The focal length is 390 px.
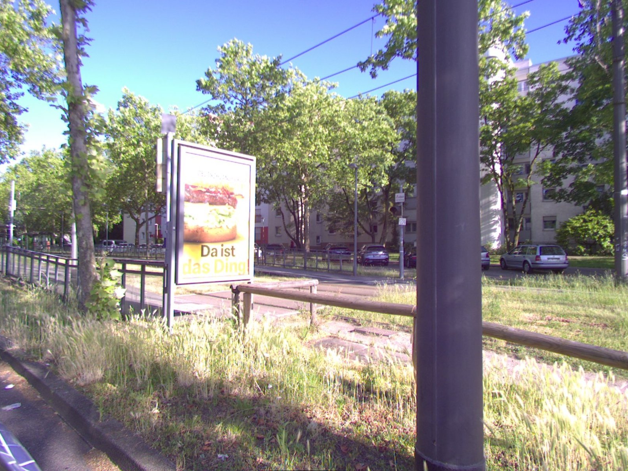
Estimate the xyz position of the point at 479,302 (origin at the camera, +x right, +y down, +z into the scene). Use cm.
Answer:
(376, 149, 904)

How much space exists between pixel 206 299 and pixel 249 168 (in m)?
4.58

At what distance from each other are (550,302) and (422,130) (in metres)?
8.80

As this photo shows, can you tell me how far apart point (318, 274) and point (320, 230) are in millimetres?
36781

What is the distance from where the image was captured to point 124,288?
5.49 meters

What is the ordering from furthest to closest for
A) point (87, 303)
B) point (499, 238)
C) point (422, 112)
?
point (499, 238) > point (87, 303) > point (422, 112)

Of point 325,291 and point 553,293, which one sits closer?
point 553,293

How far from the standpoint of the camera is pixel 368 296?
10.3 meters

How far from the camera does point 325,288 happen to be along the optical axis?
1242 cm

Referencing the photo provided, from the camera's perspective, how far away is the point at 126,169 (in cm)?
3123

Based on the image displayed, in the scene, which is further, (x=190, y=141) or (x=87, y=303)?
(x=87, y=303)

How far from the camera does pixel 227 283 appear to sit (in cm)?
590

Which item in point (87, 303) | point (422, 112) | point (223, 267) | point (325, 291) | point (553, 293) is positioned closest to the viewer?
point (422, 112)

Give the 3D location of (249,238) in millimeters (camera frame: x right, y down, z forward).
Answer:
(-1023, 55, 6171)

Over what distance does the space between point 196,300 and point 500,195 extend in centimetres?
3579

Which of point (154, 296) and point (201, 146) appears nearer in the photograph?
point (201, 146)

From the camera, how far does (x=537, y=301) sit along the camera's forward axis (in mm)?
9440

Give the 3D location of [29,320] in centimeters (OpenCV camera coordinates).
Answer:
(-502, 146, 680)

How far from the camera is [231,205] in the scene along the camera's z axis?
593 cm

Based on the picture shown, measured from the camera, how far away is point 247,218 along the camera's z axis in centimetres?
622

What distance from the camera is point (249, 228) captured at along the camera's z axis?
6194 mm

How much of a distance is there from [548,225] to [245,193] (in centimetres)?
4034

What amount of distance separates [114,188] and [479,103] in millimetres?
38975
